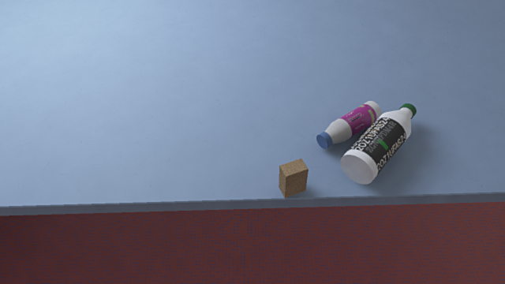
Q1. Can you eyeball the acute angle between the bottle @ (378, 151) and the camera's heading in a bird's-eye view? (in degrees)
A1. 44 degrees

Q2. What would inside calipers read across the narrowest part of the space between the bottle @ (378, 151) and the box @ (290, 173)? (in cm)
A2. 7 cm

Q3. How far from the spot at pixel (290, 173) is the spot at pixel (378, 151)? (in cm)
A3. 16 cm

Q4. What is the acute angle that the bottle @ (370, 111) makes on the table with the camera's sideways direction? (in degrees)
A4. 36 degrees

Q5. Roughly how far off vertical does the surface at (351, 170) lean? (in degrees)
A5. 0 degrees

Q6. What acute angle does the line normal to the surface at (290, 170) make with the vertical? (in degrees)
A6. 1 degree

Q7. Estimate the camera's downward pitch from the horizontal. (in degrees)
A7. 48 degrees

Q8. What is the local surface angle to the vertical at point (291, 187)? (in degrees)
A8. 0 degrees

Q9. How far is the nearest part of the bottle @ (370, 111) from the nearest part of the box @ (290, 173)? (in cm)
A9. 8 cm

